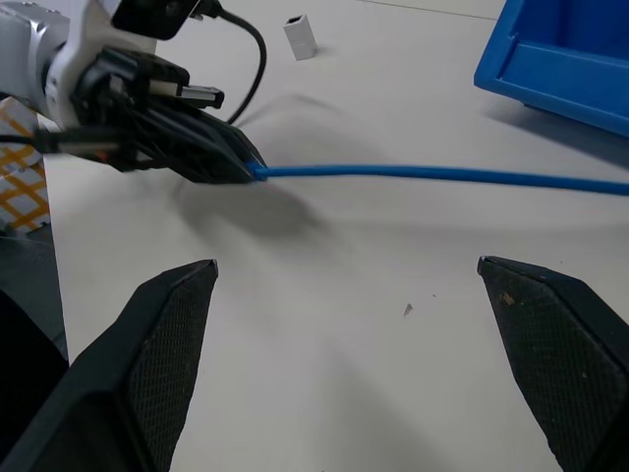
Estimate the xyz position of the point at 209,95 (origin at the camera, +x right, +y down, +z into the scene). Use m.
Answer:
(-0.061, -0.086, 0.237)

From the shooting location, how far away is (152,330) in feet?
0.21

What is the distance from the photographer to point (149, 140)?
19.9cm

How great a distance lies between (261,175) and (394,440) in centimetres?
12.4

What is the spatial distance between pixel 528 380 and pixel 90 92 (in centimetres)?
22.3

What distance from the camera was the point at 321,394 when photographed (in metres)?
0.17

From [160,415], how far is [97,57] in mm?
200

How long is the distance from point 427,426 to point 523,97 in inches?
6.72

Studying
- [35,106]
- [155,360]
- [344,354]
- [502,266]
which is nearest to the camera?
[155,360]

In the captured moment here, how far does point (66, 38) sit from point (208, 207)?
0.419 ft

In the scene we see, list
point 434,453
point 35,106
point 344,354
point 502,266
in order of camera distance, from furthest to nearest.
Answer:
point 35,106, point 344,354, point 434,453, point 502,266

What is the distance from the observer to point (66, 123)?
0.680 ft

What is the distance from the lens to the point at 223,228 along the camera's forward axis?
259 millimetres

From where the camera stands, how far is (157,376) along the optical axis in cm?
6.5

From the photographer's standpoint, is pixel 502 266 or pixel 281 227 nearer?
pixel 502 266

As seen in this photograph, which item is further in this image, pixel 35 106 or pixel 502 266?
pixel 35 106

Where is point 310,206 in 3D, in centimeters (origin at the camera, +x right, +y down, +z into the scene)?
(0.0, -1.8, 24.4)

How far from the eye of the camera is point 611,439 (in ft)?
0.20

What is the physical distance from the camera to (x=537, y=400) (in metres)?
0.08

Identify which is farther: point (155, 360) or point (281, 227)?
point (281, 227)

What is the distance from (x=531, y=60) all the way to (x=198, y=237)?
0.722 feet

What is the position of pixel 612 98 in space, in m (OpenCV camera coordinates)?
(0.136, -0.062, 0.172)

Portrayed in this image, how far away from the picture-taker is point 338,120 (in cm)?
29.4
